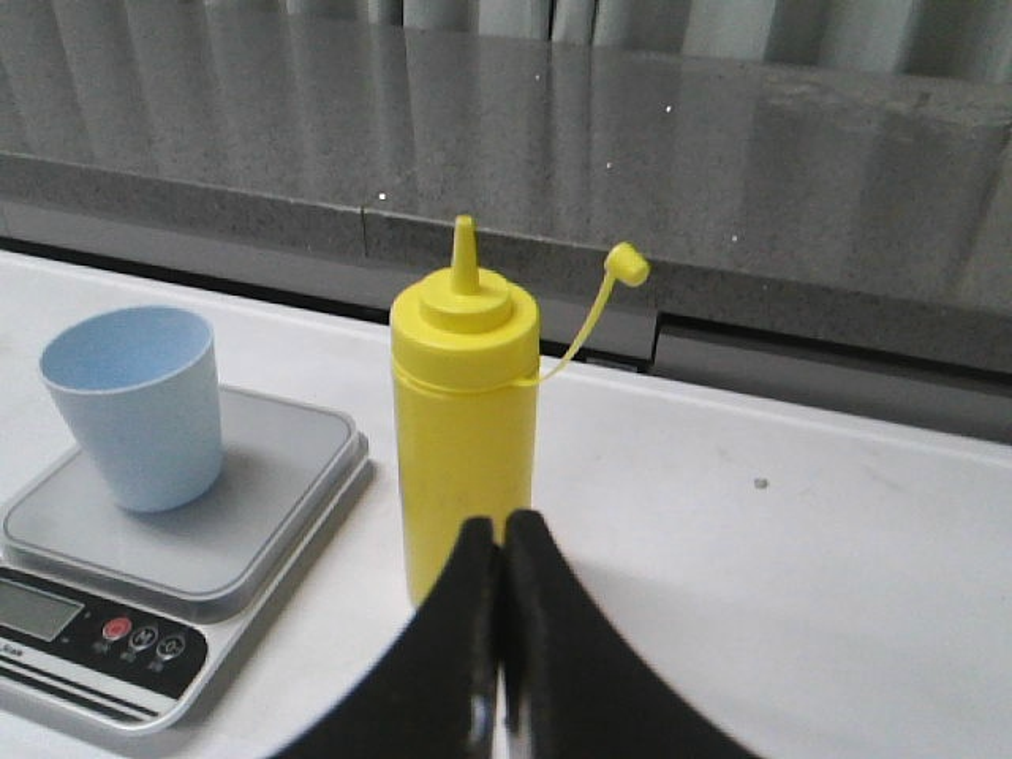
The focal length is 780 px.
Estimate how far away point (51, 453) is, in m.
0.485
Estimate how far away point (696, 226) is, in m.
0.560
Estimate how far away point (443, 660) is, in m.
0.076
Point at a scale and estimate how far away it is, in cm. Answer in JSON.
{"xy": [124, 607], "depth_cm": 36.2}
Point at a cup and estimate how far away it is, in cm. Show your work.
Pixel: (149, 434)
Edge pixels: (122, 310), (142, 511)
Size in the image = √((142 - 122)² + (511 - 310)²) = 202 px
True size ≈ 10.0 cm
Distance from the camera = focal length × true size / size in the image = 780 × 10.0 / 202 = 38.6 cm
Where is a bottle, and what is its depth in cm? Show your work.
Pixel: (465, 328)
Edge pixels: (396, 412), (535, 405)
Size in the image = √((535 - 396)² + (412 - 405)²) = 139 px
True size ≈ 5.9 cm
Distance from the camera = focal length × true size / size in the image = 780 × 5.9 / 139 = 33.1 cm
